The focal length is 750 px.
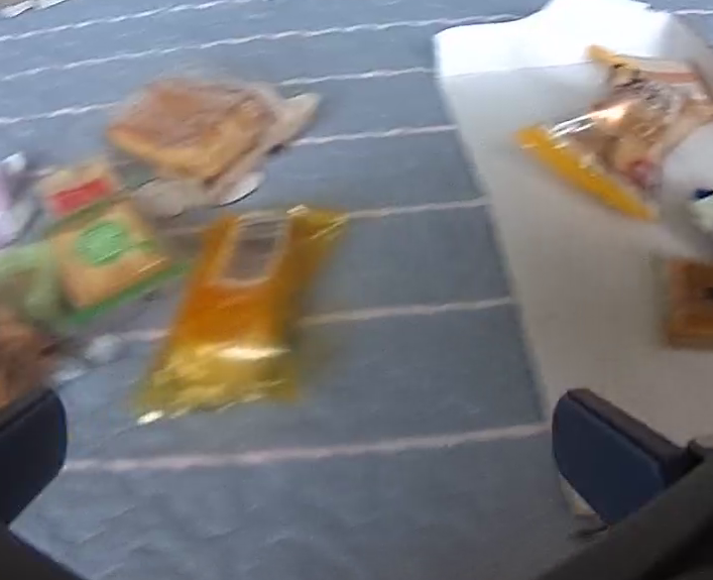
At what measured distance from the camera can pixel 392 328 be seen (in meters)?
0.312

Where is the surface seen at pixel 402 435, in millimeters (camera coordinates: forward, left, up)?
(276, -17, -54)

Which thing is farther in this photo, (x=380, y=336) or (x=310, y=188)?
(x=310, y=188)

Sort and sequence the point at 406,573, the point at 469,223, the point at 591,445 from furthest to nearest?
the point at 469,223 → the point at 406,573 → the point at 591,445

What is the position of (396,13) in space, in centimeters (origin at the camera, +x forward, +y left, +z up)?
(50.9, -3.0, 19.4)

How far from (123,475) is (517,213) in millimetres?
212

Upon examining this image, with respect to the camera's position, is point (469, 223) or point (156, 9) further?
point (156, 9)

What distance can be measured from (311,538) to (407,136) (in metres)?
0.233

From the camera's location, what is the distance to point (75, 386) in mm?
297

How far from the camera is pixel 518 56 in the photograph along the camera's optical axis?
1.441 ft

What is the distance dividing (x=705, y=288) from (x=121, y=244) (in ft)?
0.792

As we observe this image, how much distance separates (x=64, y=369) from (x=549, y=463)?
19.3 centimetres

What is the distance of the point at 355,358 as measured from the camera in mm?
302

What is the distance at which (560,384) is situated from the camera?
28.4cm

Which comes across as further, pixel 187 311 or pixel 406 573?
pixel 187 311

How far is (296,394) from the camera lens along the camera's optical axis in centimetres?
29.1

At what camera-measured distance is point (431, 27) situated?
1.607 feet

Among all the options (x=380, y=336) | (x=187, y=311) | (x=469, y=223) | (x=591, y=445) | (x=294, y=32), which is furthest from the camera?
(x=294, y=32)

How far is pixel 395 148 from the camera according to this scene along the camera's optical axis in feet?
1.304

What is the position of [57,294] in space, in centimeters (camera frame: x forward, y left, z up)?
(29.4, 12.2, -0.3)

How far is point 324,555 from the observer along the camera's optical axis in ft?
0.801

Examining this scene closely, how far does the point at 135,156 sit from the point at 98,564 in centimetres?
22.0

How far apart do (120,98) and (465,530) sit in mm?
345
